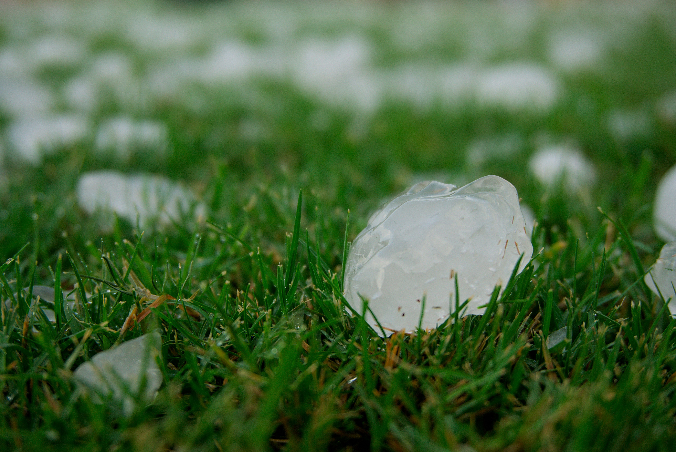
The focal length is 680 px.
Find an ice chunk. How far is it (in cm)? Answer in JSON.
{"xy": [436, 252], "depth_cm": 20.0}
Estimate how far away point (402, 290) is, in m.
0.200
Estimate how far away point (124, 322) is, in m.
0.213
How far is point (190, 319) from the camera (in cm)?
22.2
